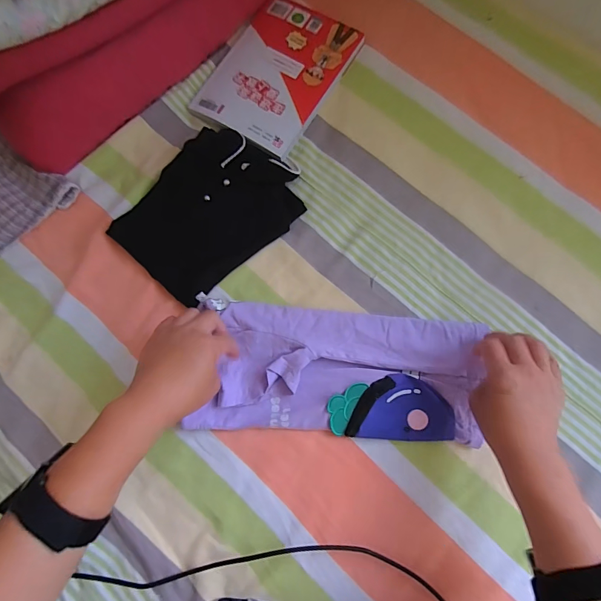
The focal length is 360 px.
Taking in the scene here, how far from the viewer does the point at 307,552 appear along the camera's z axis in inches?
16.62

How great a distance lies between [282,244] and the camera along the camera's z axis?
499 mm

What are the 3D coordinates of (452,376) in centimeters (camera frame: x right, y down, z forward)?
(19.5, 9.8, 45.5)

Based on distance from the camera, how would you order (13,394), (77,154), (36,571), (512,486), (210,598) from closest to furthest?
1. (36,571)
2. (512,486)
3. (210,598)
4. (13,394)
5. (77,154)

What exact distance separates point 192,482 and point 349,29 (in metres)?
0.689

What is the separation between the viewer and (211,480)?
44.6 cm

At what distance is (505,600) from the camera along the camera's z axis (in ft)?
1.313

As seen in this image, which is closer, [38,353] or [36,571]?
[36,571]

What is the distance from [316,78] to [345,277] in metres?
0.308

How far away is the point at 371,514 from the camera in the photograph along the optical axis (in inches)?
16.88

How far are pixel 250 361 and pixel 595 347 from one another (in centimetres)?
45.1

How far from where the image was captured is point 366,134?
0.536 m

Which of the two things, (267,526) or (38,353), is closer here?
(267,526)

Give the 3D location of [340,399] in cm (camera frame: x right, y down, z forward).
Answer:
(5.0, 12.4, 44.3)

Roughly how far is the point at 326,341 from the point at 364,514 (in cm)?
21.5

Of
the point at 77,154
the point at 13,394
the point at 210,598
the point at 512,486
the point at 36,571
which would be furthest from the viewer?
the point at 77,154

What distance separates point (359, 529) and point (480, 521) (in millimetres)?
151

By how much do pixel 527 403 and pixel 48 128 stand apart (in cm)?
66.6

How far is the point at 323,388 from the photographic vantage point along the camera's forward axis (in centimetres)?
44.8

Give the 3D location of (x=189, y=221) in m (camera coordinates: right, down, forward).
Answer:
(-0.150, -0.106, 0.493)

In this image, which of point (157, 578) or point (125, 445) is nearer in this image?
point (125, 445)

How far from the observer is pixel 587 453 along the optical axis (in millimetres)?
437

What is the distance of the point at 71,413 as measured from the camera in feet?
1.502
